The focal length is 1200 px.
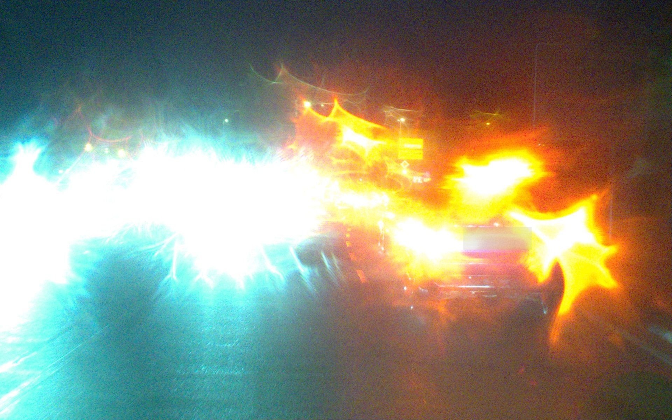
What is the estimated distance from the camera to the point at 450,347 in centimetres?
1254

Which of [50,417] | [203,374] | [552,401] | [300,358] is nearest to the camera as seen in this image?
[50,417]

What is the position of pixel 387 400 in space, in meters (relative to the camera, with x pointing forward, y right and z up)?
(8.83, 0.39, -1.42)

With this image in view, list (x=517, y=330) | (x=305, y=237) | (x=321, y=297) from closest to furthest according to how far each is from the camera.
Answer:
1. (x=517, y=330)
2. (x=321, y=297)
3. (x=305, y=237)

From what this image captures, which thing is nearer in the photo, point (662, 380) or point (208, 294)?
point (662, 380)

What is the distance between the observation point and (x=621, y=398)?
9.05 meters

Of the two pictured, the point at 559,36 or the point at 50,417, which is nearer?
the point at 50,417

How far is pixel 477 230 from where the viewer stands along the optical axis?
42.0 ft

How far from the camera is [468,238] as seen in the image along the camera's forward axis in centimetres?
1282

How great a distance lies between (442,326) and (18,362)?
4664 mm

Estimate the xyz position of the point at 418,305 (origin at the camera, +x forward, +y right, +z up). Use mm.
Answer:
(12767, 896, -1054)

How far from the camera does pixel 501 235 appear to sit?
1278 cm

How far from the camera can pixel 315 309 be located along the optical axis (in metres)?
15.2

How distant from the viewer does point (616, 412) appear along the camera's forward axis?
862 centimetres

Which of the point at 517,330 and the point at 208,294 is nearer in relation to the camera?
the point at 517,330

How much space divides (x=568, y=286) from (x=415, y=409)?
466cm

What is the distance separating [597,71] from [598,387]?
23.2 meters

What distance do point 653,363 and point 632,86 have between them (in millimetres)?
21622

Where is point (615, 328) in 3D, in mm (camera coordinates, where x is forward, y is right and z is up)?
(13429, 3158, -1361)

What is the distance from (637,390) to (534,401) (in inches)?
39.2

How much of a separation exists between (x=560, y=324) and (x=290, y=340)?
115 inches

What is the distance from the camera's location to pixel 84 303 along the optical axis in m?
15.6

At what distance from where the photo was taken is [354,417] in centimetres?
836
